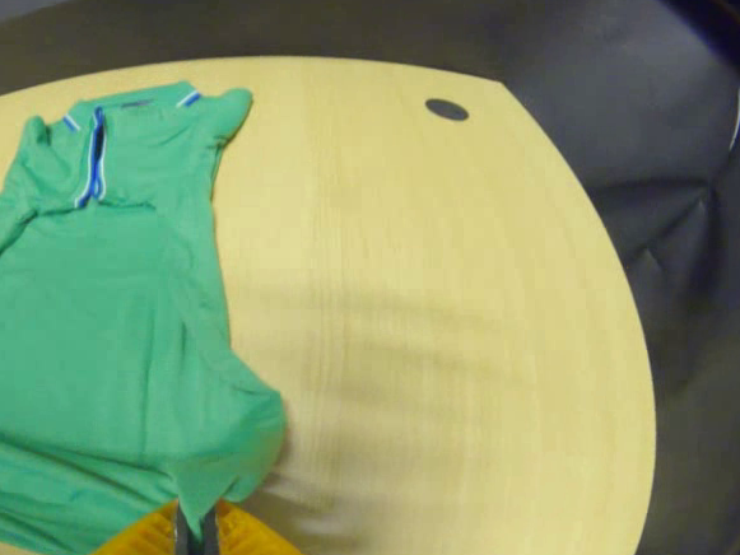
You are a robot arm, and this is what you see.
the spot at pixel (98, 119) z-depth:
33.9 cm
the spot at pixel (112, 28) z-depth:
39.7 cm
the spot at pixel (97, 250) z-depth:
26.6 cm
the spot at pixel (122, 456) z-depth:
18.4 cm
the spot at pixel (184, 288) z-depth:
26.0 cm
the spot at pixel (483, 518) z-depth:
21.5 cm
